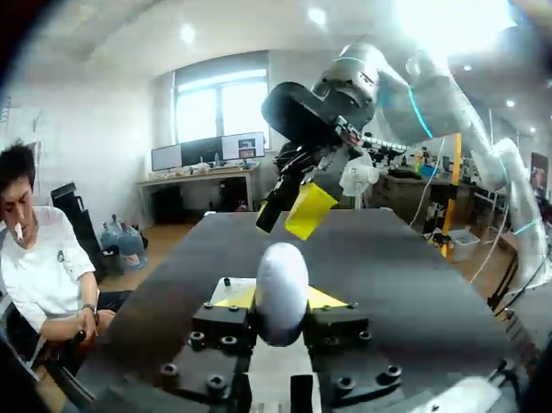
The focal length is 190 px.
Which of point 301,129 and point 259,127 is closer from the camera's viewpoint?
point 301,129

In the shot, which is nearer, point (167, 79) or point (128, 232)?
point (128, 232)

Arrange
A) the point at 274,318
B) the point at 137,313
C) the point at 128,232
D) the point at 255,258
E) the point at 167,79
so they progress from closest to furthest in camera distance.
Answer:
the point at 274,318 < the point at 137,313 < the point at 255,258 < the point at 128,232 < the point at 167,79

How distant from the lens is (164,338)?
7.70 inches

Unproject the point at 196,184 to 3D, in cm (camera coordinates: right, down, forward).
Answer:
(-128.1, -36.9, 290.9)

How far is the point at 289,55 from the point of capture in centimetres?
220.3

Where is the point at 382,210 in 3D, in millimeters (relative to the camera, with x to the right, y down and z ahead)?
(386, 12, 627)

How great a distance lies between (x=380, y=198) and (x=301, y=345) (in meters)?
1.69

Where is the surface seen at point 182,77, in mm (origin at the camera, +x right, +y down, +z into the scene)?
(-1568, -2178, 2426)

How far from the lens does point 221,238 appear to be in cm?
50.4

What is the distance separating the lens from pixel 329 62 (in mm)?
2185

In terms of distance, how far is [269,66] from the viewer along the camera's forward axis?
231.5 cm

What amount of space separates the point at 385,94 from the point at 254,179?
7.590ft

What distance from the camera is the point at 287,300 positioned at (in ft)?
0.26

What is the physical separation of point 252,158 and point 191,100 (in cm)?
155.7

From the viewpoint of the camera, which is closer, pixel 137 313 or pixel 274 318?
pixel 274 318

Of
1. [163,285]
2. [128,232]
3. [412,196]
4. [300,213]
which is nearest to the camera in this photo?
[300,213]

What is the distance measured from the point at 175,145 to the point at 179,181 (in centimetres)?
69.0

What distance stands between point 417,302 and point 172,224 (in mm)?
3039

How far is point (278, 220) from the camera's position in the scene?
0.60 m

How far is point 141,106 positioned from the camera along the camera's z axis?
2150 mm

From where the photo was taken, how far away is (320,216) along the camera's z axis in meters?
0.14

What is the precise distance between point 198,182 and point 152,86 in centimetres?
192.0
